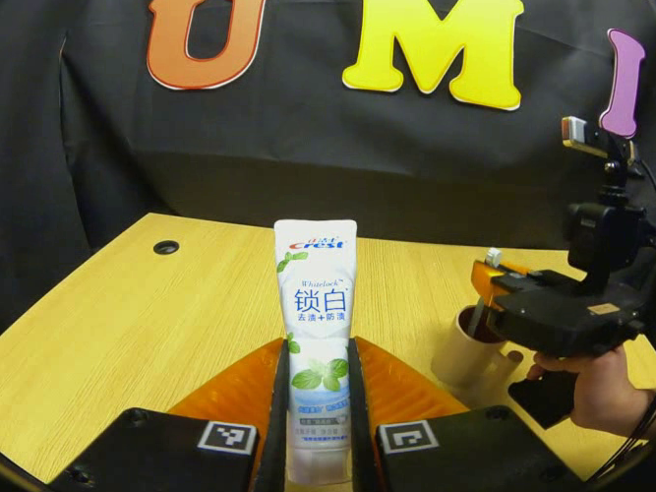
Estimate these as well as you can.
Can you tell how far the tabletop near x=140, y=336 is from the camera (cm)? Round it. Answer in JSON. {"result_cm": 36}
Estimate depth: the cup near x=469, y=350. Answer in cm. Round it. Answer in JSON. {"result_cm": 29}
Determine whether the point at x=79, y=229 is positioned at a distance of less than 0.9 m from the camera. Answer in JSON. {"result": true}
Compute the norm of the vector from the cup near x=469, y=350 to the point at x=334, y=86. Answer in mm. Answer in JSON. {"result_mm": 526}
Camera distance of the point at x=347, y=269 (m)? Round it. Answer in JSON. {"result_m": 0.14}
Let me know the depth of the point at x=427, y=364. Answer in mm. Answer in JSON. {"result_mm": 365}
